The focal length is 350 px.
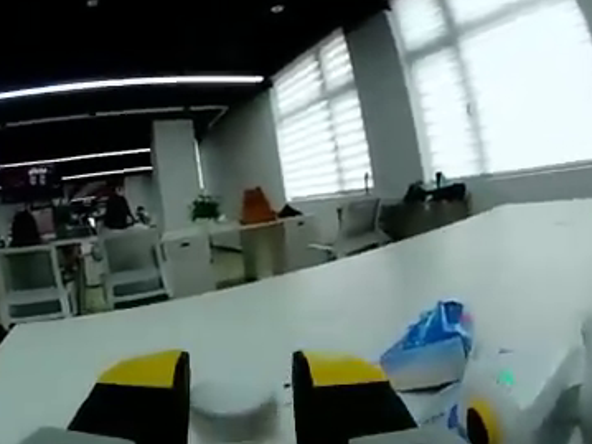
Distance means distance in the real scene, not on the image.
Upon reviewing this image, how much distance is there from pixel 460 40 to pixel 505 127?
77.8 centimetres

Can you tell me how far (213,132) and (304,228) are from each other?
288.8cm

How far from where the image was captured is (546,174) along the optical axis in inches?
75.05

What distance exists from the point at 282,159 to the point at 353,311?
4.404 m

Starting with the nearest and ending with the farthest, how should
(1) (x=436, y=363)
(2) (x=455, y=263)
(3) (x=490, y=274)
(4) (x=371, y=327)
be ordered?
(1) (x=436, y=363) → (4) (x=371, y=327) → (3) (x=490, y=274) → (2) (x=455, y=263)

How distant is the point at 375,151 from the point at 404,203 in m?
0.904

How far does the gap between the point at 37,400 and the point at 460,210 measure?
8.344 ft

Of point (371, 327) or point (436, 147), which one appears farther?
point (436, 147)

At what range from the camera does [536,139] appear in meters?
1.956

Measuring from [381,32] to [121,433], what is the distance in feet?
11.398

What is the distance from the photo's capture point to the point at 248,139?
518.1 cm

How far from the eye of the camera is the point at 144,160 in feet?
15.762

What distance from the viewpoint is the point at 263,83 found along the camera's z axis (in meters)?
4.719

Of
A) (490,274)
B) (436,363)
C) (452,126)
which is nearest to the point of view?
(436,363)

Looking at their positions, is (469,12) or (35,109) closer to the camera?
(469,12)

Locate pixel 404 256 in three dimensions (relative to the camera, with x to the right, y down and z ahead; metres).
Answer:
(0.336, 0.110, 1.035)

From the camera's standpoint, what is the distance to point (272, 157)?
491.9 cm

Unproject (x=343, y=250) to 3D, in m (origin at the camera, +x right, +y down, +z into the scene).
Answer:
(0.366, 0.216, 2.645)

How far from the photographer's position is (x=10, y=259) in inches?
74.17

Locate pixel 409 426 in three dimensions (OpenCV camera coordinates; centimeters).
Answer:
(2.9, 5.0, 7.1)

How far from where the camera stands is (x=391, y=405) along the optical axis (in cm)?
8.3

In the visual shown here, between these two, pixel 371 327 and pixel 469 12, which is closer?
pixel 371 327

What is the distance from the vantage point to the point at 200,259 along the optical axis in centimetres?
308.4
